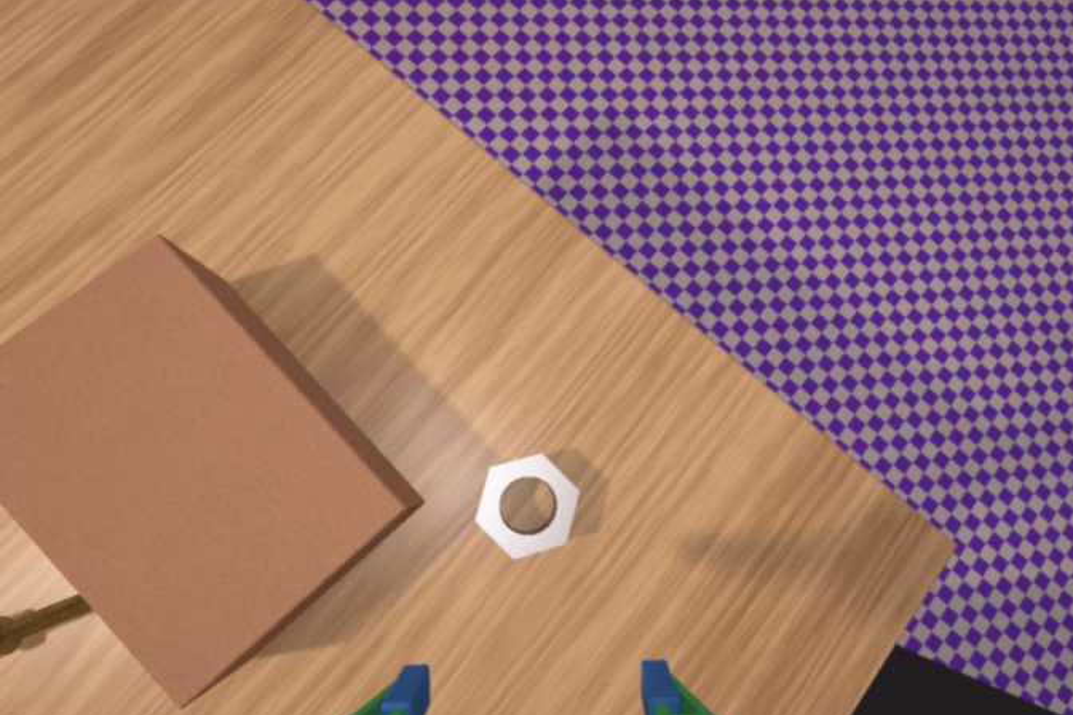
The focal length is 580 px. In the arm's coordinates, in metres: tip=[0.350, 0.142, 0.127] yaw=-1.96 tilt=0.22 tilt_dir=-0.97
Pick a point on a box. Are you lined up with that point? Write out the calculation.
Box: pixel (184, 466)
Spot straight below the gripper: (520, 587)
Gap right in the image: about -0.115 m
Gap up in the image: about 0.053 m
Image right, in the arm's axes = (cos(yaw), sin(yaw)) = (cos(-1.96), sin(-1.96)) = (-0.379, -0.925)
Image up, in the arm's axes = (-sin(yaw), cos(yaw)) = (0.925, -0.379)
Move = gap right * image right + gap up * image up = -0.115 * (-0.379, -0.925) + 0.053 * (0.925, -0.379) = (0.093, 0.086) m
Goal = tip + move = (0.350, 0.142) + (0.093, 0.086) = (0.443, 0.228) m
Length of the move = sqrt(0.093^2 + 0.086^2) = 0.127 m
Lined up (within 0.02 m)? 0.127 >= 0.02, so no
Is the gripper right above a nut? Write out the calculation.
Nut: pixel (538, 538)
Spot straight below the gripper: (520, 587)
Gap right in the image: about 0.007 m
Gap up in the image: about 0.023 m
Image right, in the arm's axes = (cos(yaw), sin(yaw)) = (cos(-1.96), sin(-1.96)) = (-0.379, -0.925)
Image up, in the arm's axes = (-sin(yaw), cos(yaw)) = (0.925, -0.379)
Move = gap right * image right + gap up * image up = 0.007 * (-0.379, -0.925) + 0.023 * (0.925, -0.379) = (0.019, -0.015) m
Goal = tip + move = (0.350, 0.142) + (0.019, -0.015) = (0.369, 0.127) m
Length of the move = sqrt(0.019^2 + (-0.015)^2) = 0.024 m
Lined up (within 0.02 m)? 0.024 >= 0.02, so no
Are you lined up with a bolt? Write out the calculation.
Bolt: pixel (37, 621)
Spot straight below the gripper: (520, 587)
Gap right in the image: about -0.184 m
Gap up in the image: about -0.003 m
Image right, in the arm's axes = (cos(yaw), sin(yaw)) = (cos(-1.96), sin(-1.96)) = (-0.379, -0.925)
Image up, in the arm's axes = (-sin(yaw), cos(yaw)) = (0.925, -0.379)
Move = gap right * image right + gap up * image up = -0.184 * (-0.379, -0.925) + (-0.003) * (0.925, -0.379) = (0.067, 0.171) m
Goal = tip + move = (0.350, 0.142) + (0.067, 0.171) = (0.417, 0.313) m
Length of the move = sqrt(0.067^2 + 0.171^2) = 0.184 m
Lined up (within 0.02 m)? 0.184 >= 0.02, so no
